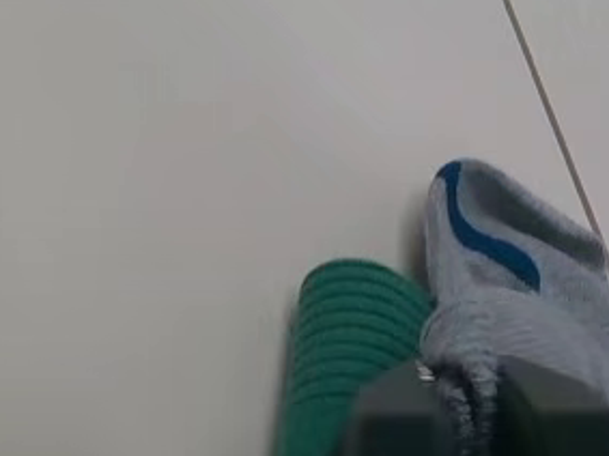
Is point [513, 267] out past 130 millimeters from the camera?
yes

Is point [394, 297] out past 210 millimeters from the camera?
no

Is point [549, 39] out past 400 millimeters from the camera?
no

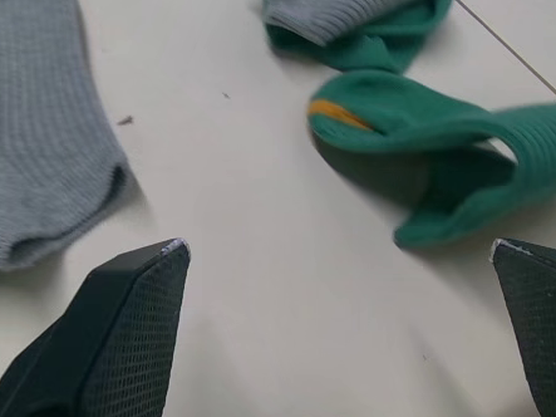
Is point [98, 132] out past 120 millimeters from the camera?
yes

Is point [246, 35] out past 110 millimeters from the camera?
yes

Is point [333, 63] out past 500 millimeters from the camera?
no

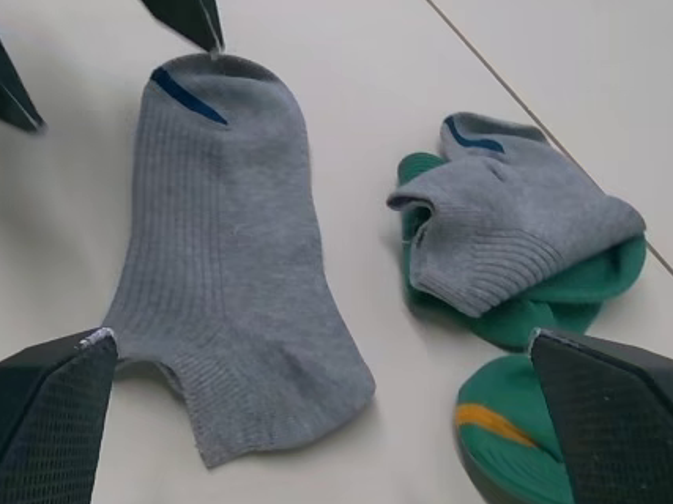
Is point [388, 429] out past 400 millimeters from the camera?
no

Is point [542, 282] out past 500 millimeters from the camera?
no

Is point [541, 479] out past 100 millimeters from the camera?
yes

